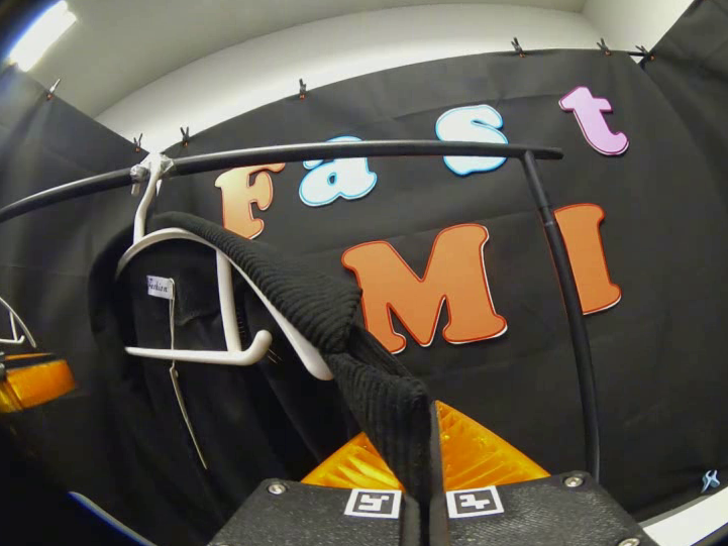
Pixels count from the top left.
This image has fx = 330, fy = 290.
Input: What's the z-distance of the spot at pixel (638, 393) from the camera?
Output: 56.5 cm
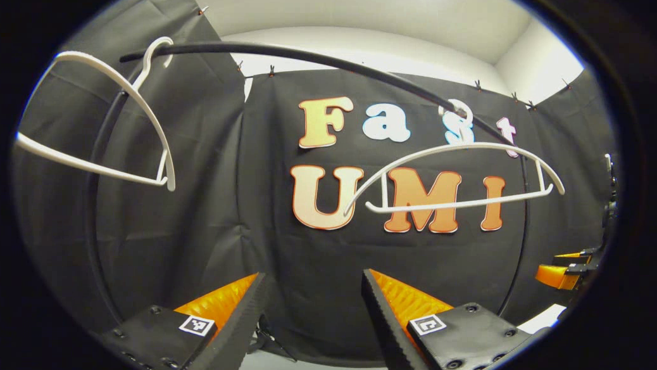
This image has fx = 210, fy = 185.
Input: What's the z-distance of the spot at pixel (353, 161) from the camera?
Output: 87.6 cm
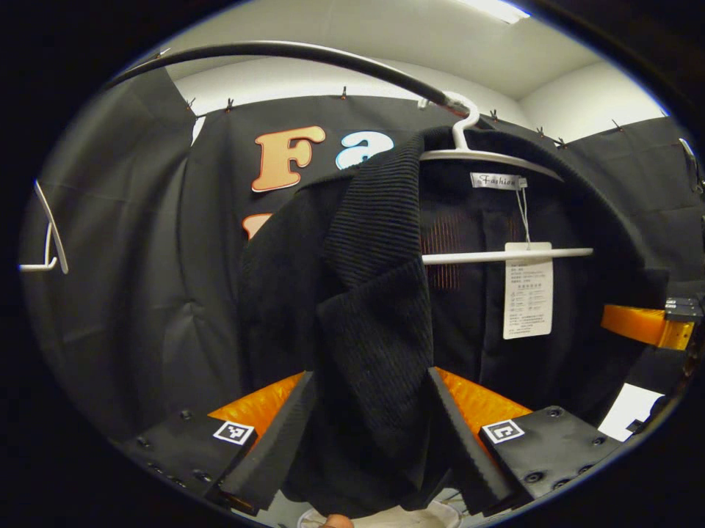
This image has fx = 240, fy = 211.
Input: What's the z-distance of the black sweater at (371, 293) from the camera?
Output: 15.1 cm
